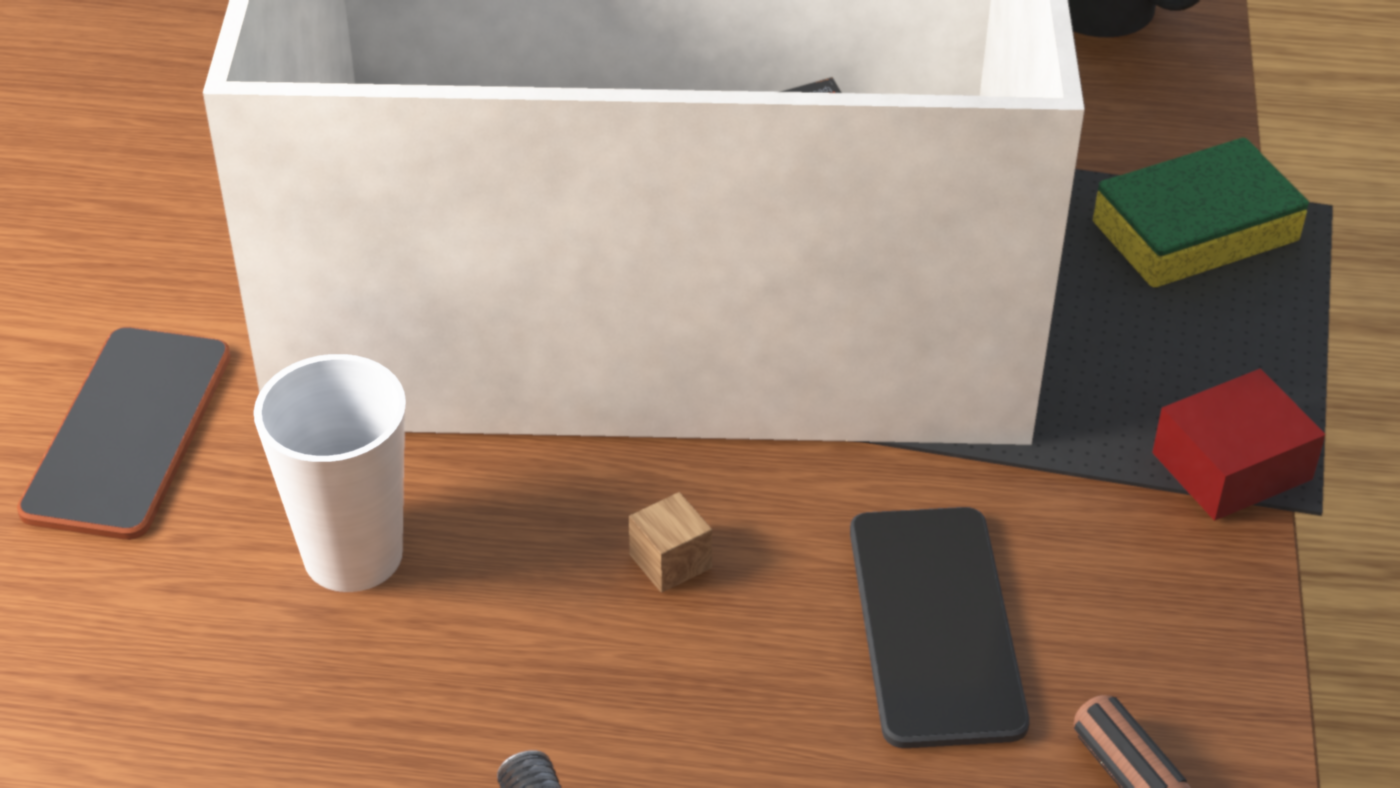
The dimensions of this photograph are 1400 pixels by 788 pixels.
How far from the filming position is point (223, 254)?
1287 millimetres

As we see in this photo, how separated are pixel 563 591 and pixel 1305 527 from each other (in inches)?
57.49

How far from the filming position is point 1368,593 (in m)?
2.327

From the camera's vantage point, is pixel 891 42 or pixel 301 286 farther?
pixel 891 42

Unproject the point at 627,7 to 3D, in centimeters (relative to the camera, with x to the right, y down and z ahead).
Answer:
(-4.3, -22.9, 134.4)

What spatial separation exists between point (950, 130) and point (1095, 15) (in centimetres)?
43.0

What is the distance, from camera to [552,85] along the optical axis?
138.7 centimetres

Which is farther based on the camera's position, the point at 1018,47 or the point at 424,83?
the point at 424,83

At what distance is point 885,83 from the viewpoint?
137.9 cm

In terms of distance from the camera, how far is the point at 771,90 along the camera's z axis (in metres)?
1.385

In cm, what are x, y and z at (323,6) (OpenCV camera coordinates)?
(-21.2, -21.9, 127.7)

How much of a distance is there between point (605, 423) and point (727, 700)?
181 mm

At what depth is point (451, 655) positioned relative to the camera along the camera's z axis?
3.558 feet

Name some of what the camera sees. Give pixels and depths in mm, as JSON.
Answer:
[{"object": "cup", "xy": [344, 489], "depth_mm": 1048}, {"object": "block", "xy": [1238, 444], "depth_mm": 1135}]

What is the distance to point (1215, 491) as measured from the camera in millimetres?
1133

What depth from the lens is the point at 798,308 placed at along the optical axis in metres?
1.116

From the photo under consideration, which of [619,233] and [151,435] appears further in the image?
[151,435]

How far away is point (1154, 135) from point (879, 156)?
0.376 metres
